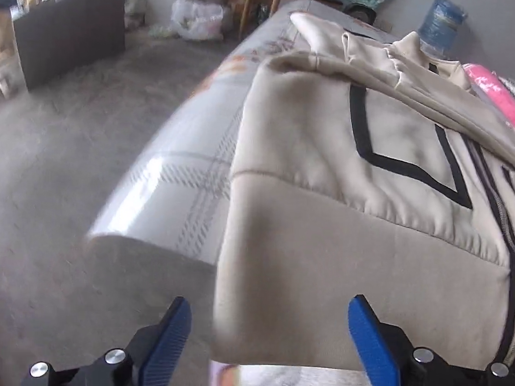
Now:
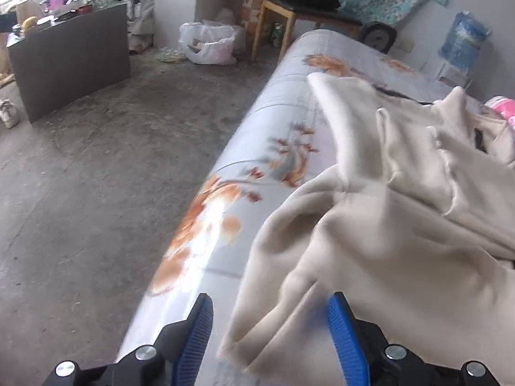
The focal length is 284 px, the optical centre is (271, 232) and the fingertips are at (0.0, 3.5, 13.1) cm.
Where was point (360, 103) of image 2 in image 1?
[331, 32]
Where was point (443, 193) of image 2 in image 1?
[391, 75]
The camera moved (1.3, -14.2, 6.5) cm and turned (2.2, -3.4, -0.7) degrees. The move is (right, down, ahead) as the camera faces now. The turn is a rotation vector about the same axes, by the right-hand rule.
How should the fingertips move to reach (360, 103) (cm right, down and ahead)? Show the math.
Same point in image 1: (331, 32)
Lens distortion: too large to triangulate
Depth ~ 27.5 cm
Right of the camera ~ 9.7 cm
Down from the camera ~ -14.0 cm
Offset = (right, down, depth) - fingertips = (9.7, -14.0, 27.5) - (0.0, 3.5, 13.1) = (9.7, -17.5, 14.4) cm
Between the fingers? no
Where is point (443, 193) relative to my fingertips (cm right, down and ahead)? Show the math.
Same point in image 1: (391, 75)
Lens distortion: too large to triangulate
Depth ~ 21.3 cm
Right of the camera ~ 14.9 cm
Down from the camera ~ -3.3 cm
Offset = (right, down, depth) - fingertips = (14.9, -3.3, 21.3) - (0.0, 3.5, 13.1) = (14.9, -6.8, 8.2) cm
Between the fingers? no
